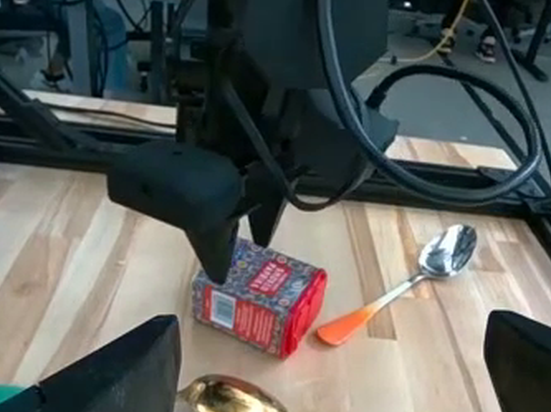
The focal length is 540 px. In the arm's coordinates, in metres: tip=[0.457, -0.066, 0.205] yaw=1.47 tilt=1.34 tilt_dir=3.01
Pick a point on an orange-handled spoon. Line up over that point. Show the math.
Orange-handled spoon: pixel (447, 253)
Where the gripper would land: below the picture
Gap right in the picture ≈ 0.145 m
Gap up in the picture ≈ 0.322 m
Picture right, in the arm's axes = (cos(yaw), sin(yaw)) = (cos(1.47), sin(1.47)) = (0.101, 0.995)
Picture up, in the arm's axes = (-sin(yaw), cos(yaw)) = (-0.995, 0.101)
Move = gap right × picture right + gap up × picture up = 0.145 × (0.101, 0.995) + 0.322 × (-0.995, 0.101) = (-0.306, 0.177) m
Target = tip + move = (0.457, -0.066) + (-0.306, 0.177) = (0.151, 0.111) m
Distance to move = √((-0.306)² + 0.177²) = 0.354 m
Lined up before the move (within 0.02 m)? 0.354 ≥ 0.02, so no
